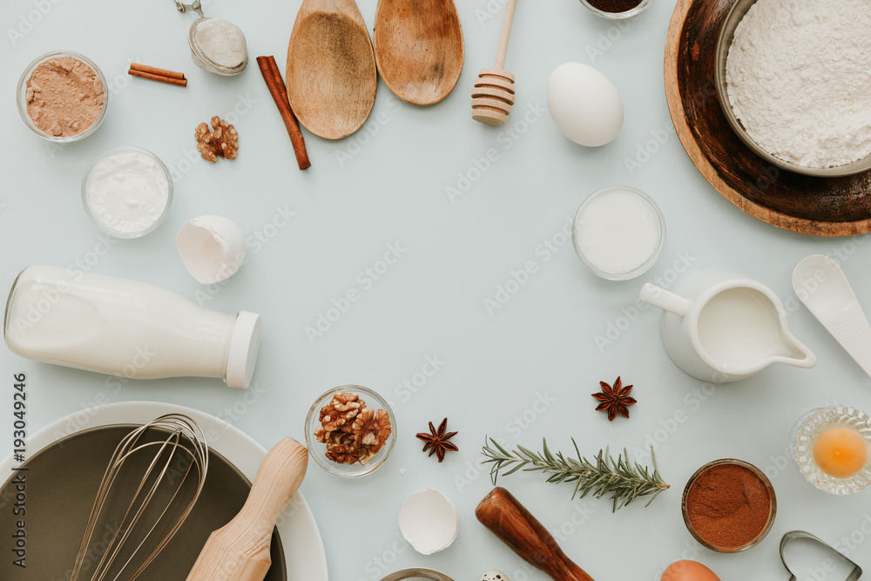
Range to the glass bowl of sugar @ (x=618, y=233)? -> It's 43.3 centimetres away.
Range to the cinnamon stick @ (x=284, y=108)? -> It's 44.9 centimetres away.
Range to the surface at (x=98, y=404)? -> It's 44.9 centimetres away.
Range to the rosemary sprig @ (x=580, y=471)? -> It's 43.5 centimetres away.
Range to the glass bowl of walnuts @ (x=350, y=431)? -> It's 42.8 centimetres away.
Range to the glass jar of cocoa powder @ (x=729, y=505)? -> It's 42.9 centimetres away.
